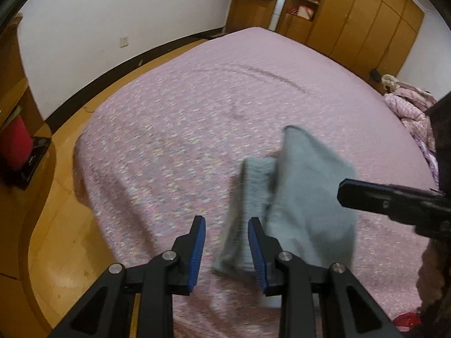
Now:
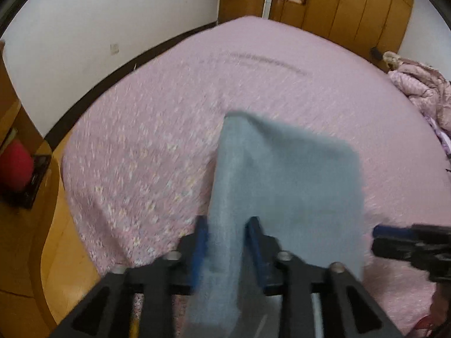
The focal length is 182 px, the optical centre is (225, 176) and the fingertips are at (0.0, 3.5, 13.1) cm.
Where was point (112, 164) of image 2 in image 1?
[138, 148]
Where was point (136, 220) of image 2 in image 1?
[160, 198]
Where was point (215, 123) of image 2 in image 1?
[230, 126]
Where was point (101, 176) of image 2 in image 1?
[126, 157]
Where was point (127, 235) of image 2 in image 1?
[151, 210]
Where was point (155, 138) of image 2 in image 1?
[178, 130]
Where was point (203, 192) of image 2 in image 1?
[220, 178]
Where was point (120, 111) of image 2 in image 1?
[145, 103]
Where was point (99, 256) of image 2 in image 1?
[114, 231]
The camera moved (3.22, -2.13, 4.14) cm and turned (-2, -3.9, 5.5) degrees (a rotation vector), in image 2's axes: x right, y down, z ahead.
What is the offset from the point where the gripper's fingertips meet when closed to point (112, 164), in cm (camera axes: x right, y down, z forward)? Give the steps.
In image 1: (138, 148)
Lens distortion: too large to triangulate
Estimated depth ~ 19.8 cm
Right of the camera ~ -14.3 cm
Down from the camera ~ -1.6 cm
Offset = (right, down, depth) - fingertips = (-14.3, -1.6, 19.8) - (0.0, 3.5, 13.1) = (-14.3, -5.1, 6.7) cm
Between the fingers? no
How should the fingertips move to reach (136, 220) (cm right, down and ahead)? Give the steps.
In image 1: (160, 198)
Lens distortion: too large to triangulate
Estimated depth ~ 16.9 cm
Right of the camera ~ -9.2 cm
Down from the camera ~ 4.5 cm
Offset = (right, down, depth) - fingertips = (-9.2, 4.5, 16.9) - (0.0, 3.5, 13.1) = (-9.2, 1.0, 3.8) cm
Between the fingers? no
